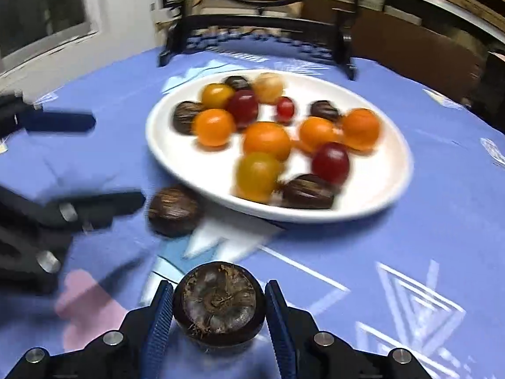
In the camera's frame, moving the red fruit at x=328, y=164 to where the white plate at x=380, y=176 is takes 0.063 m to the right, 0.002 m down and 0.023 m forward.
In camera directions, the small orange fruit at x=214, y=125 must be moved to the red fruit at x=328, y=164 by 0.087 m to the right, 0.042 m down and 0.041 m back.
